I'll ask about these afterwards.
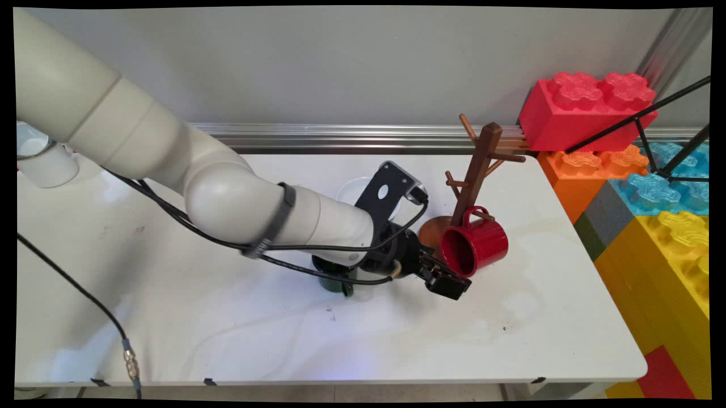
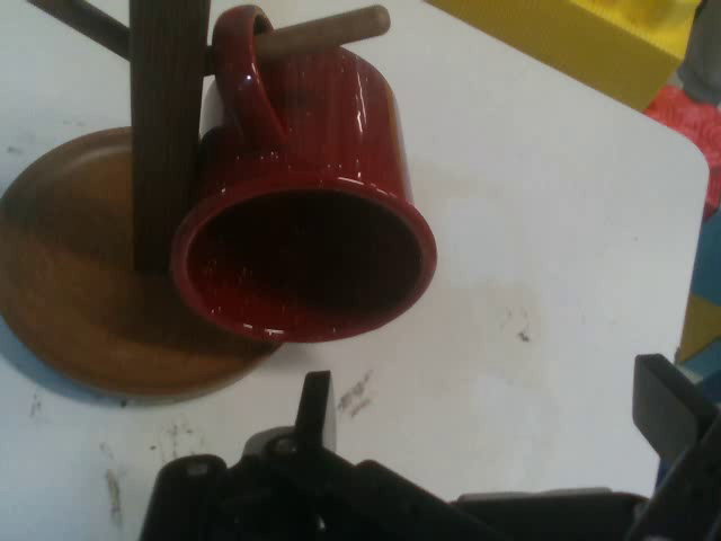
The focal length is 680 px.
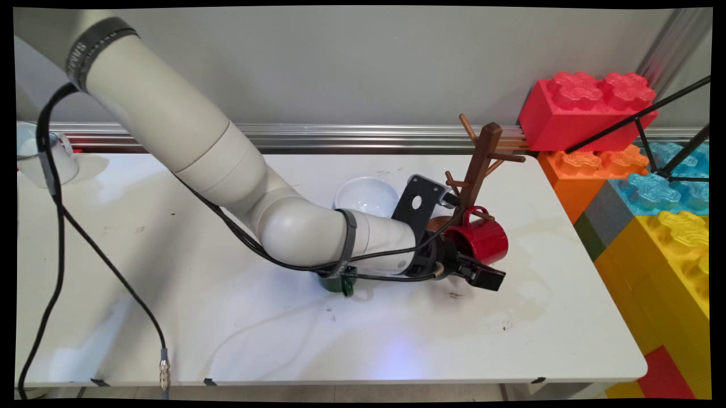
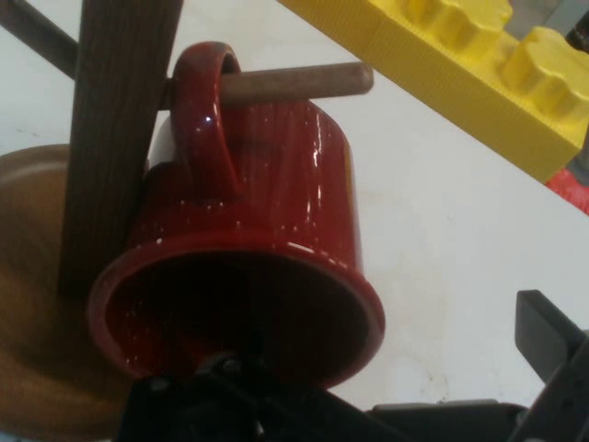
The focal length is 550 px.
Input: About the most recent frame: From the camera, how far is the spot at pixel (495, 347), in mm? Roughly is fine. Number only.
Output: 336
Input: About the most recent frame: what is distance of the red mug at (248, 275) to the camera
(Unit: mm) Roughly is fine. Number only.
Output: 241
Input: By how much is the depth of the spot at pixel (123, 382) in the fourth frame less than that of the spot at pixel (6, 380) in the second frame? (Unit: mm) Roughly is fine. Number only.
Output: 54
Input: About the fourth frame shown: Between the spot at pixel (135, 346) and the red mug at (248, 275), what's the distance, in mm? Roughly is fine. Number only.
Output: 58
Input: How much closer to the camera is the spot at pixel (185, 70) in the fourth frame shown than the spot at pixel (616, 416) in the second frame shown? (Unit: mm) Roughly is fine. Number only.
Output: 191
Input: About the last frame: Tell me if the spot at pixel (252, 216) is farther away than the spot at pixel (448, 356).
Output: no
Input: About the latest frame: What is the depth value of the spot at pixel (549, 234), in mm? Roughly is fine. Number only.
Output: 417
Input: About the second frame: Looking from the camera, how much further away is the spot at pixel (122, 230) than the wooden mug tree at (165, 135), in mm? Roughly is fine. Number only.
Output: 85
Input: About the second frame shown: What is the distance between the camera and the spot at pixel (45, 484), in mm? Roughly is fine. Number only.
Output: 273
